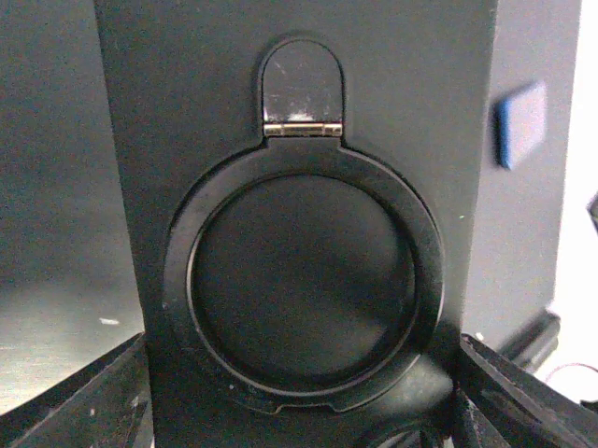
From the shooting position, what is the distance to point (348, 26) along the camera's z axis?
0.064 metres

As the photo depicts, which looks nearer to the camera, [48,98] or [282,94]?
[282,94]

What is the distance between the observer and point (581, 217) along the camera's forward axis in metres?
0.635

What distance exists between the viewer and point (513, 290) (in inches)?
17.79

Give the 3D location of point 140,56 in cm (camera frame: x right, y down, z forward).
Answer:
(-2.8, -3.0, 6.4)

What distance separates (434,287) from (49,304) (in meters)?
0.117

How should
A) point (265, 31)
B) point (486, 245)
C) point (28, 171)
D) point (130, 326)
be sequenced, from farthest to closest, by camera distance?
point (486, 245)
point (130, 326)
point (28, 171)
point (265, 31)

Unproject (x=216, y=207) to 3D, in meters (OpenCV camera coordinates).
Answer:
(-0.016, -0.004, 0.069)

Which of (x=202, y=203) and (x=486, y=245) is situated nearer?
(x=202, y=203)

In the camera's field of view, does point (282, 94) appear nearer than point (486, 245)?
Yes

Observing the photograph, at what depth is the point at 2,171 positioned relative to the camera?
0.348 feet

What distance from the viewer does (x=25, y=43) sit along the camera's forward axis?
107mm

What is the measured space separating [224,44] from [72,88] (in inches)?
3.14

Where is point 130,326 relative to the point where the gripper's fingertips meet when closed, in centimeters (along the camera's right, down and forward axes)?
(-6.4, 0.4, 4.0)

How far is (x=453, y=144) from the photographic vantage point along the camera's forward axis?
0.232 ft

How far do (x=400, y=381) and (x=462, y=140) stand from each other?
5.2 cm

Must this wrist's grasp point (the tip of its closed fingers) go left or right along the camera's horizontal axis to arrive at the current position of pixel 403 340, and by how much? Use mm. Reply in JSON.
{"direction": "right", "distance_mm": 21}

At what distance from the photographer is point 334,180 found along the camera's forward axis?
2.77 inches

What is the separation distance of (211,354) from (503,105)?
388mm

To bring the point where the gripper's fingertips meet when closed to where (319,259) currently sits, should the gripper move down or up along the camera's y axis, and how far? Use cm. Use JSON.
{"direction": "up", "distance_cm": 2.7}

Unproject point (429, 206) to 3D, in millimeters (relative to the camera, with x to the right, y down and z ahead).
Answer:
(26, -4, 73)

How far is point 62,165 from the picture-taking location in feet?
0.381

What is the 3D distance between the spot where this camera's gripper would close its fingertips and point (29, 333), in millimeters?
88

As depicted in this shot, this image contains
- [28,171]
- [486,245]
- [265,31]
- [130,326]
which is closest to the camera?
[265,31]

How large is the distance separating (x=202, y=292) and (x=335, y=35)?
0.180 ft

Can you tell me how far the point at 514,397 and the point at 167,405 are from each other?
6.9 centimetres

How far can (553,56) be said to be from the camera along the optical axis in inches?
18.91
